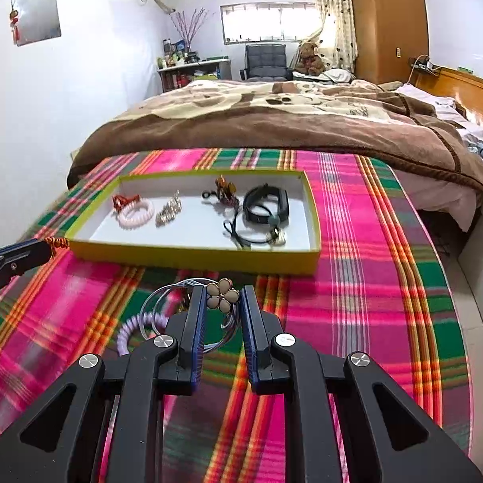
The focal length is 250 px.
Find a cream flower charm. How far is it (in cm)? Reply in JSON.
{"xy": [223, 296], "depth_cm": 11.7}
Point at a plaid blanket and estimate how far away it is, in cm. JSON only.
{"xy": [379, 296], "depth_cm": 18.5}
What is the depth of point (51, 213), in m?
0.360
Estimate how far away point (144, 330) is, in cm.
18.8
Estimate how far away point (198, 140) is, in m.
0.763
